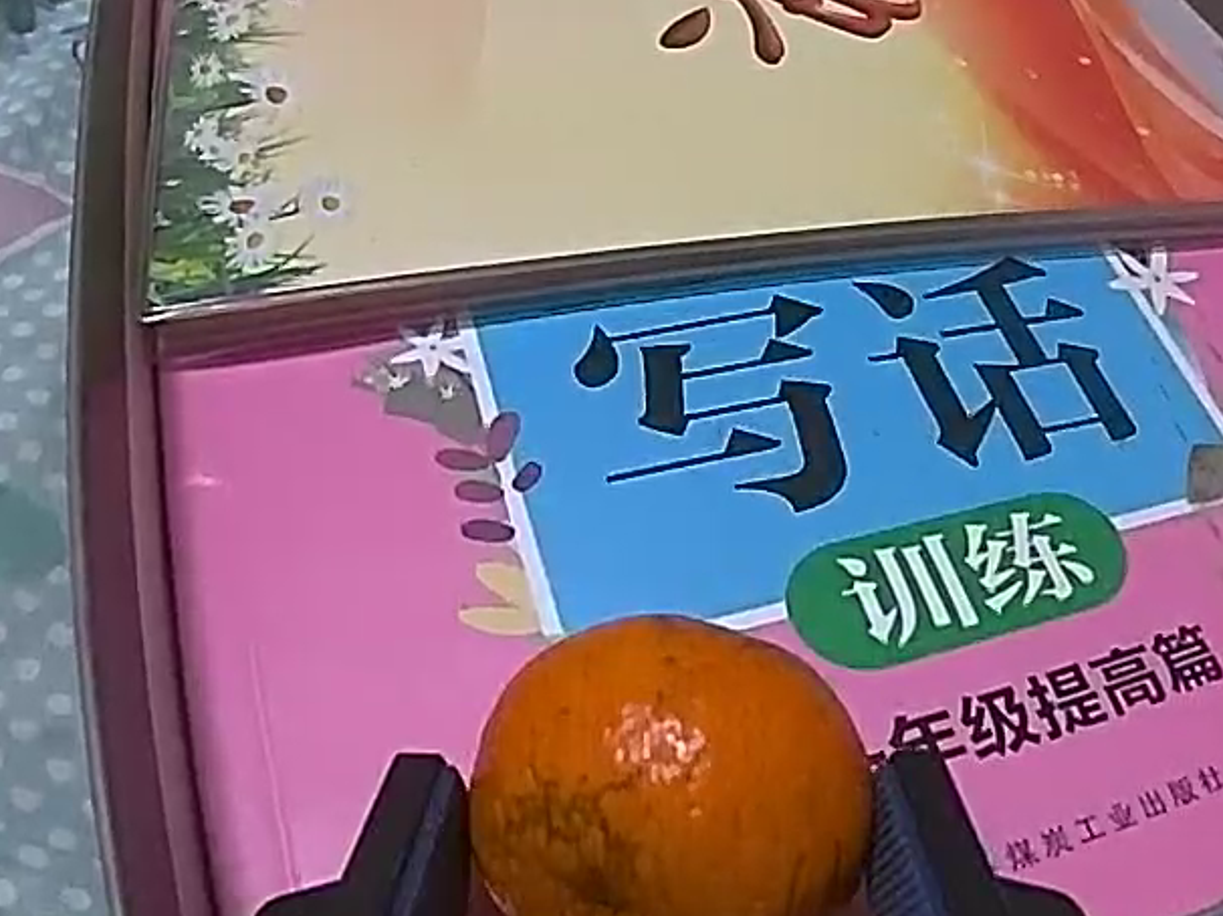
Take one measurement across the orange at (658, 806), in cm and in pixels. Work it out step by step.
Real size ≈ 3.8 cm
Opposite edges: (469, 806), (868, 806)
Apparent size = 868 - 469 = 399 px
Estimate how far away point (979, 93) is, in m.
0.222
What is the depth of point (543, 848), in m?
0.107
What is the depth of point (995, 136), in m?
0.214
